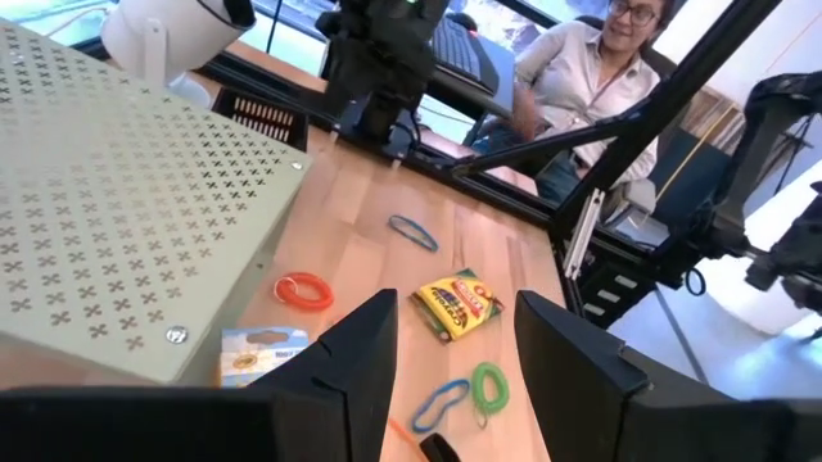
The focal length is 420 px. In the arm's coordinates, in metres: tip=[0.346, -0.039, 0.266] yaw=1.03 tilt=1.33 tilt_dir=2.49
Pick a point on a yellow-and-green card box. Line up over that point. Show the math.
Yellow-and-green card box: at (457, 306)
Where the gripper would land: below the image
Gap right in the image ≈ 0.145 m
Gap up in the image ≈ 0.269 m
Image right, in the arm's axes = (cos(yaw), sin(yaw)) = (cos(1.03), sin(1.03)) = (0.515, 0.857)
Image up, in the arm's axes = (-sin(yaw), cos(yaw)) = (-0.857, 0.515)
Move = gap right * image right + gap up * image up = 0.145 * (0.515, 0.857) + 0.269 * (-0.857, 0.515) = (-0.156, 0.263) m
New position = tip + move = (0.346, -0.039) + (-0.156, 0.263) = (0.190, 0.224) m
Length of the move = sqrt((-0.156)^2 + 0.263^2) = 0.306 m
Already lined up (within 0.02 m)? 0.306 >= 0.02, so no
